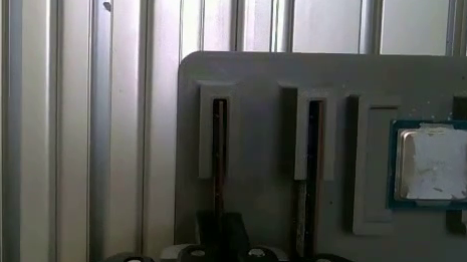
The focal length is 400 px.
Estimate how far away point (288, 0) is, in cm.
17.2
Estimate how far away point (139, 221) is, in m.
0.179
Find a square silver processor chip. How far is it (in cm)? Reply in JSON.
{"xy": [435, 153], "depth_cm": 15.7}
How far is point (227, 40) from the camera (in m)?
0.173
